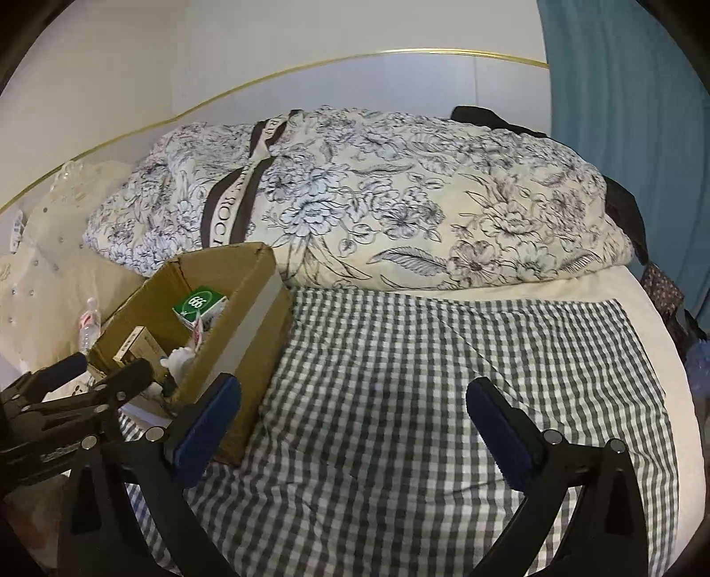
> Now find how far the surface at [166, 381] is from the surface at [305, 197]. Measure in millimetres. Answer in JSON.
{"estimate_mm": 409}
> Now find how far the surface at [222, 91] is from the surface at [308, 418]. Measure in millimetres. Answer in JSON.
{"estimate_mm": 1601}
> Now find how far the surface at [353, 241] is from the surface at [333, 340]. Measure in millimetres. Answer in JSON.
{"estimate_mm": 170}
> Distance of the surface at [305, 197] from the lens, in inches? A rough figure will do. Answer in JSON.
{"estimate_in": 20}
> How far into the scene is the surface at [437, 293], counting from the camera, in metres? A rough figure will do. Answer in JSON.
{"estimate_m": 0.46}
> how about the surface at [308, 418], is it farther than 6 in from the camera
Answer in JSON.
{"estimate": true}
